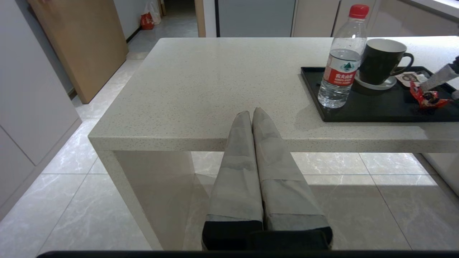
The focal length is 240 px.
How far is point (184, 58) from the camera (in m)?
0.78
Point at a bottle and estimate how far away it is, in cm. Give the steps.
Location: (348, 45)
Edge pixels: (330, 51), (360, 60)
Apparent size = √((360 - 330)² + (60 - 51)²) = 31 px
Real size ≈ 6.0 cm
Distance from the camera = focal length × real size / apparent size = 240 × 6.0 / 31 = 46.5 cm
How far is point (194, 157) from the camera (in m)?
1.61
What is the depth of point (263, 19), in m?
1.98
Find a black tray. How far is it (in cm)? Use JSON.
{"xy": [389, 105], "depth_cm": 55.8}
